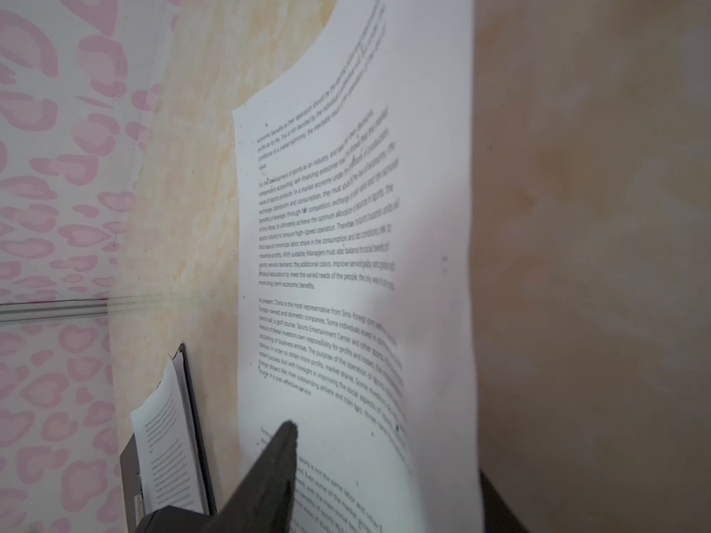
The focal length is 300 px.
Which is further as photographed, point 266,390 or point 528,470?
point 266,390

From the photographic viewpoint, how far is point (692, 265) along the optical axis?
2.51 inches

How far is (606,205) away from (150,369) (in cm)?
52.3

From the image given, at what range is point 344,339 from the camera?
0.143 metres

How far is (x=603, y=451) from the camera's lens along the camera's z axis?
0.245 feet

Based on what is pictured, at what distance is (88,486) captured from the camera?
2.176ft

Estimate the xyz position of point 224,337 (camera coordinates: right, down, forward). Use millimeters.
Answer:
(-106, 54, 244)

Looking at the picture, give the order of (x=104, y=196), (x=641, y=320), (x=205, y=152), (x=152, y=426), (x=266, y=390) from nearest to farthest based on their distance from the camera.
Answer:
(x=641, y=320), (x=266, y=390), (x=205, y=152), (x=152, y=426), (x=104, y=196)

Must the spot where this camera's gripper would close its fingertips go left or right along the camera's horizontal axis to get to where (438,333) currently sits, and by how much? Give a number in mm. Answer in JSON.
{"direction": "right", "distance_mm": 29}

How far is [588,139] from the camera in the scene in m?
0.077

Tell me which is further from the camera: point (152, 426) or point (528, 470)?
point (152, 426)

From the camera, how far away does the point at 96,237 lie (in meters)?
0.611

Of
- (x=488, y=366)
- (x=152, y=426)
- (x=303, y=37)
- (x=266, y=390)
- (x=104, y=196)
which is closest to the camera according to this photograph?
(x=488, y=366)

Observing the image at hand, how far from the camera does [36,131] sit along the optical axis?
0.416m

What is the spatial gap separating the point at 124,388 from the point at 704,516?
763mm

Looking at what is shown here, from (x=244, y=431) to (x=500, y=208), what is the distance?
0.731ft

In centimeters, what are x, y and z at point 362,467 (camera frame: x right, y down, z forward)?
(0.3, 8.5, 13.4)

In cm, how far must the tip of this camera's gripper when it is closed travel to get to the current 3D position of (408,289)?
5.1

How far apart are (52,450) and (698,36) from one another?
1.030m

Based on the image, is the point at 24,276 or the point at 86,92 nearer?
the point at 86,92

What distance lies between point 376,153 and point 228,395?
21.2 centimetres

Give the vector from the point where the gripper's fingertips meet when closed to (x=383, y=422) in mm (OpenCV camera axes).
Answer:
(11, 10, 31)

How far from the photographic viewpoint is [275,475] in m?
0.072

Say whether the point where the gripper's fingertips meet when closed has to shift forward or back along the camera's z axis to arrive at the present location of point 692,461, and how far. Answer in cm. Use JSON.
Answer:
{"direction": "back", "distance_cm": 3.0}

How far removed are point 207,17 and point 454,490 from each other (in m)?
0.360

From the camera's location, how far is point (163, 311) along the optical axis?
378mm

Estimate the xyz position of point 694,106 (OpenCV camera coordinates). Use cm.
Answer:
(7.4, -3.3, 6.4)
